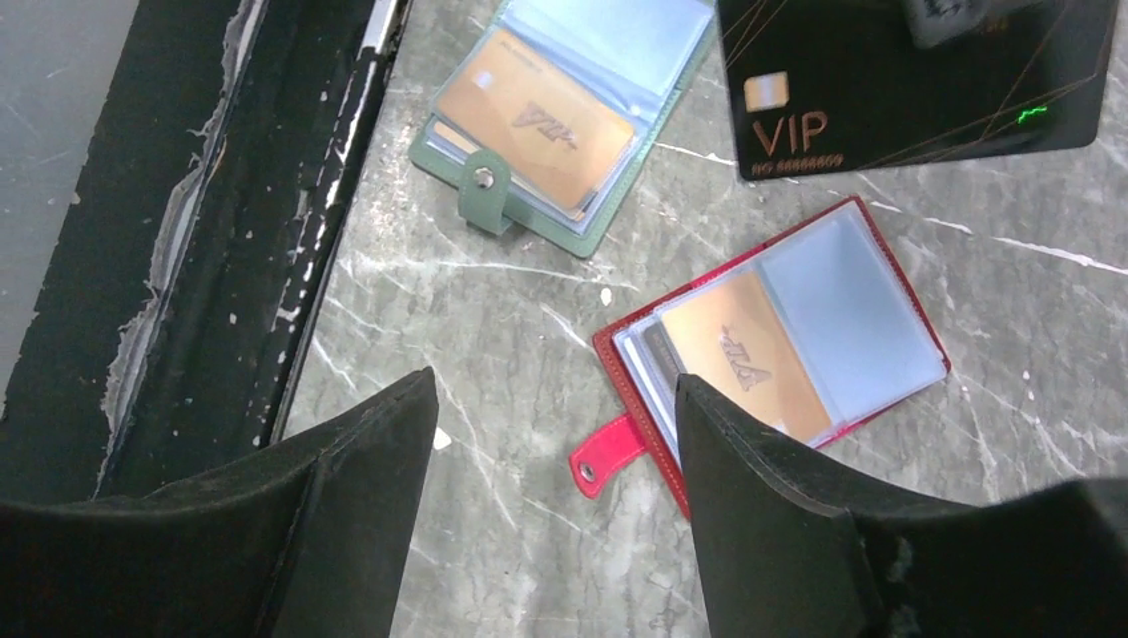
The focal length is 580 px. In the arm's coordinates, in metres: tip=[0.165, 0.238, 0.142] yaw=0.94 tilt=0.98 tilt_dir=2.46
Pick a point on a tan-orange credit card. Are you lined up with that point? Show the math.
Tan-orange credit card: at (523, 109)
Spot straight below the gripper: (543, 384)
Gap right in the image ≈ -0.011 m
Gap up in the image ≈ 0.136 m
Image right, in the arm's axes = (cos(yaw), sin(yaw)) = (cos(0.94), sin(0.94)) = (0.590, 0.808)
Image up, in the arm's axes = (-sin(yaw), cos(yaw)) = (-0.808, 0.590)
Move = gap right · image right + gap up · image up = -0.011 · (0.590, 0.808) + 0.136 · (-0.808, 0.590) = (-0.116, 0.071) m
Goal = tip + move = (0.165, 0.238) + (-0.116, 0.071) = (0.049, 0.309) m
Length of the move = √((-0.116)² + 0.071²) = 0.136 m
Lined up (within 0.02 m)? 0.136 ≥ 0.02, so no
